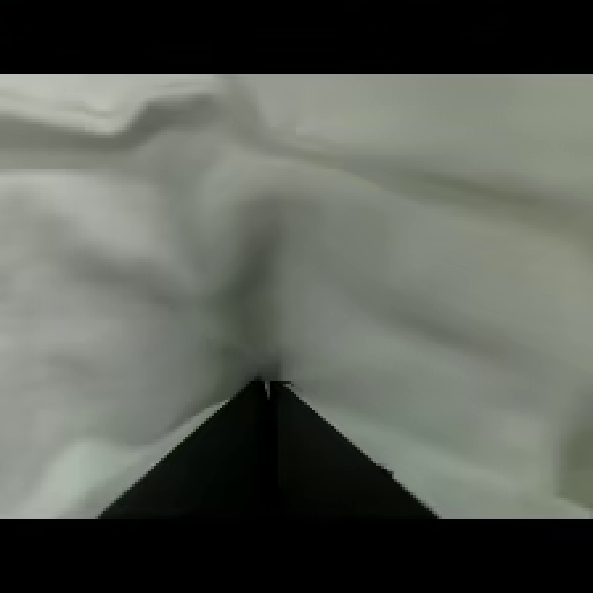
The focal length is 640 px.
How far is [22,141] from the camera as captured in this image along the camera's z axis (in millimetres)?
138

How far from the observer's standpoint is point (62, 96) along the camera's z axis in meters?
0.138

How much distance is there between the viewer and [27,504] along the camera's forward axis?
0.517 ft
